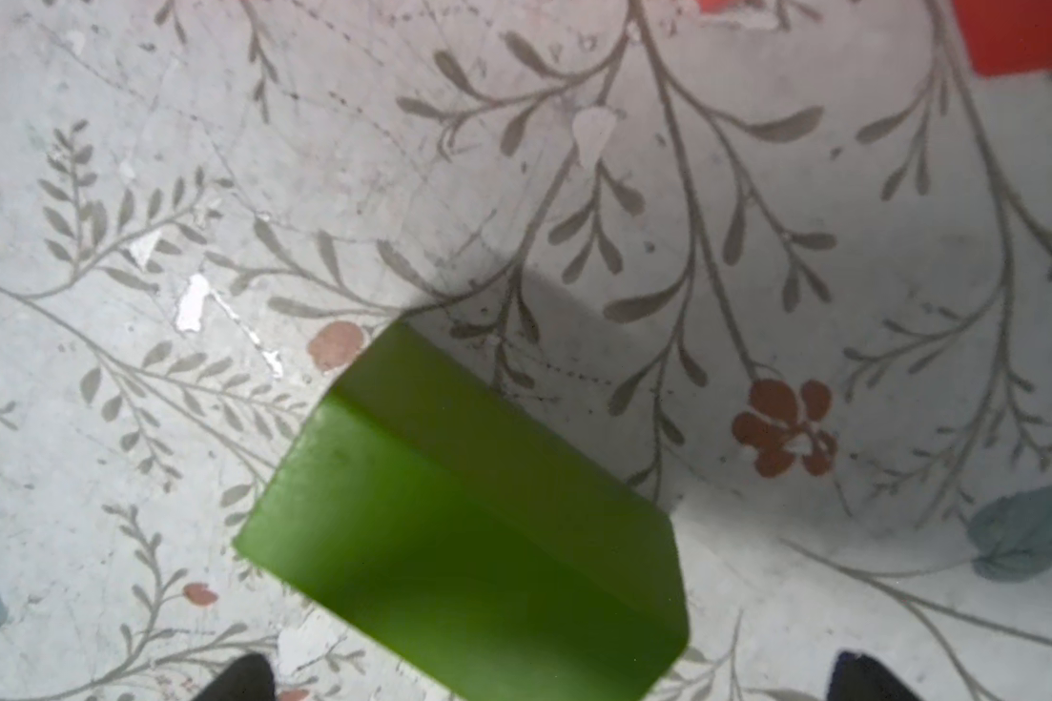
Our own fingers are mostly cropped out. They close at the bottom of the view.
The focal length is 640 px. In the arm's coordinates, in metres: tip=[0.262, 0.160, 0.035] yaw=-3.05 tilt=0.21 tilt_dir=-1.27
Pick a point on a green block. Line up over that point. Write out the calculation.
Green block: pixel (464, 551)
Where the gripper would land: (564, 695)
Offset right in the image ≈ -0.014 m
Offset up in the image ≈ 0.023 m
Image right, in the arm's axes = (cos(yaw), sin(yaw)) = (cos(-3.05), sin(-3.05)) = (-0.996, -0.091)
Image up, in the arm's axes = (-sin(yaw), cos(yaw)) = (0.091, -0.996)
Move = offset right × image right + offset up × image up = -0.014 × (-0.996, -0.091) + 0.023 × (0.091, -0.996) = (0.016, -0.022) m
Goal = tip + move = (0.262, 0.160) + (0.016, -0.022) = (0.278, 0.138) m
Distance to move = √(0.016² + (-0.022)²) = 0.027 m
Lined up already (within 0.02 m)? 0.027 ≥ 0.02, so no
